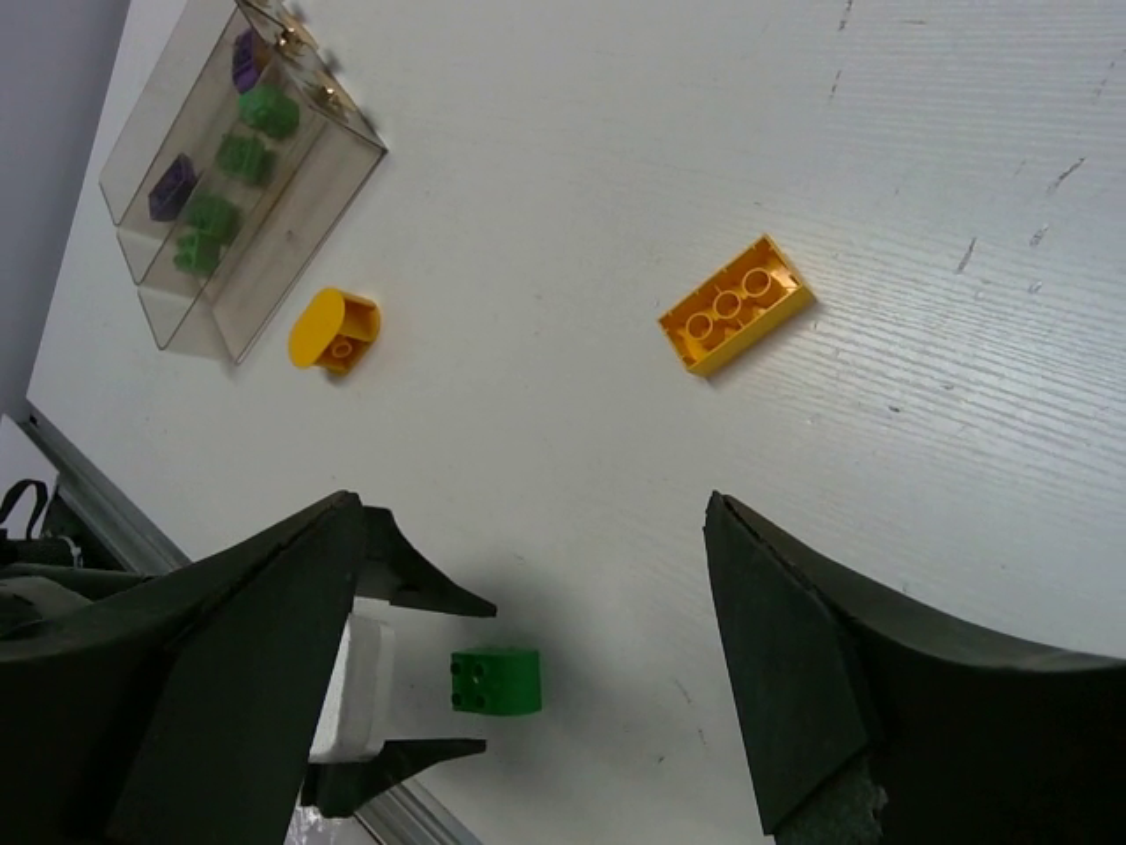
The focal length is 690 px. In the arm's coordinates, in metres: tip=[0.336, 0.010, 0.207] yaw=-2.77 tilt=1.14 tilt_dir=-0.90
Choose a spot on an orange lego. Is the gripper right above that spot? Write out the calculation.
Orange lego: pixel (757, 291)
Going straight down, the gripper lands at: (784, 531)
Error right in the image ≈ -0.003 m
Error up in the image ≈ 0.108 m
Image right, in the arm's axes = (cos(yaw), sin(yaw)) = (cos(-2.77), sin(-2.77)) = (-0.932, -0.363)
Image up, in the arm's axes = (-sin(yaw), cos(yaw)) = (0.363, -0.932)
Move = error right × image right + error up × image up = -0.003 × (-0.932, -0.363) + 0.108 × (0.363, -0.932) = (0.042, -0.100) m
New position = tip + move = (0.336, 0.010) + (0.042, -0.100) = (0.378, -0.090) m
Length of the move = √(0.042² + (-0.100)²) = 0.108 m
Lined up (within 0.02 m)? 0.108 ≥ 0.02, so no
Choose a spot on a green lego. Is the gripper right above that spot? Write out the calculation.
Green lego: pixel (495, 678)
Going straight down, the gripper lands at: (784, 531)
Error right in the image ≈ -0.152 m
Error up in the image ≈ -0.077 m
Image right, in the arm's axes = (cos(yaw), sin(yaw)) = (cos(-2.77), sin(-2.77)) = (-0.932, -0.363)
Image up, in the arm's axes = (-sin(yaw), cos(yaw)) = (0.363, -0.932)
Move = error right × image right + error up × image up = -0.152 × (-0.932, -0.363) + (-0.077) × (0.363, -0.932) = (0.114, 0.127) m
New position = tip + move = (0.336, 0.010) + (0.114, 0.127) = (0.450, 0.137) m
Length of the move = √(0.114² + 0.127²) = 0.171 m
Lined up (within 0.02 m)? 0.171 ≥ 0.02, so no
